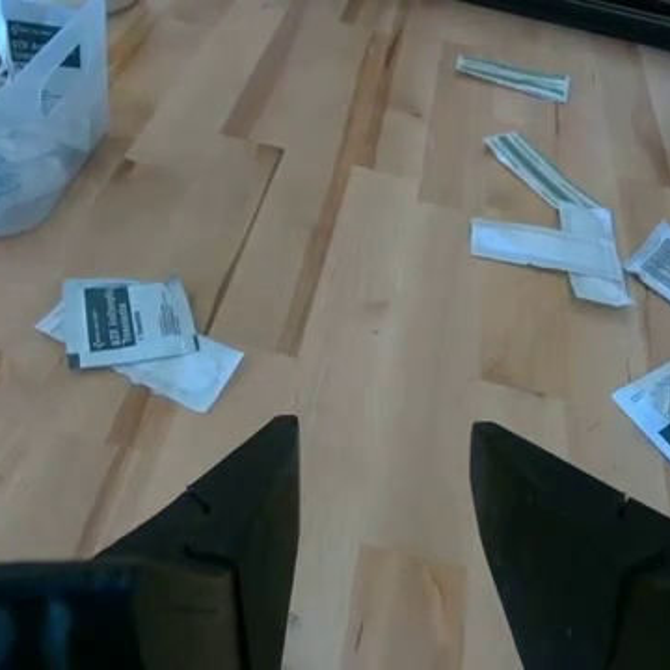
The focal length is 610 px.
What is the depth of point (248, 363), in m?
0.28
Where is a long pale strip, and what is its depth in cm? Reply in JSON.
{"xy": [512, 242], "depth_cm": 35.5}
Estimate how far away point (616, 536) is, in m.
0.07
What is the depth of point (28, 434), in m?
0.24
